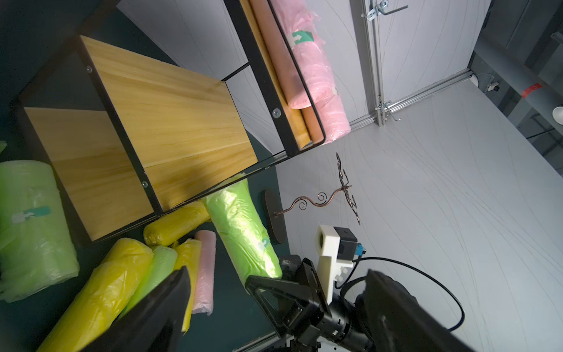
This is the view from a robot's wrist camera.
Given the spot at pixel (294,127) and the spot at pixel (395,13), return the one farther from the camera. Format: JSON
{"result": "spot at pixel (395,13)"}
Next: the spot at pixel (458,136) or the spot at pixel (244,304), which is closer to the camera? Format: JSON
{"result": "spot at pixel (244,304)"}
Please tell me the depth of the spot at pixel (305,58) as seen from the camera. Use centimeters. Format: JSON
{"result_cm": 16.6}
Please tell me the depth of the spot at pixel (358,76) as seen from the camera. Use centimeters. Format: JSON
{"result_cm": 77.4}
depth from camera for the spot at pixel (275,278)
Use centimeters. Format: JSON
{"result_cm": 27.1}
Judging from the image, how far is the spot at pixel (458,136) from the spot at pixel (395,13)? Use centimeters. Format: JSON
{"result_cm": 50.8}
